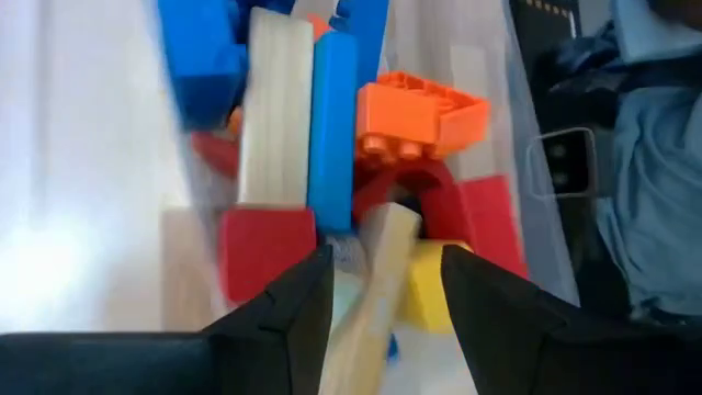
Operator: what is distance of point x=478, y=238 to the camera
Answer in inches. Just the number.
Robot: 6.4
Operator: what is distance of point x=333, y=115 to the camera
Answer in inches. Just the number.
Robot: 5.2
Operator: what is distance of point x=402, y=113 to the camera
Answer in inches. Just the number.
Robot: 5.5
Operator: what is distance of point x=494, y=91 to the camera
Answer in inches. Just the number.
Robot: 10.3
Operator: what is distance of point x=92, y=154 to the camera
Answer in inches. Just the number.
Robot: 5.8
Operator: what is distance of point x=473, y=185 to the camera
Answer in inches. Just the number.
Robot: 6.5
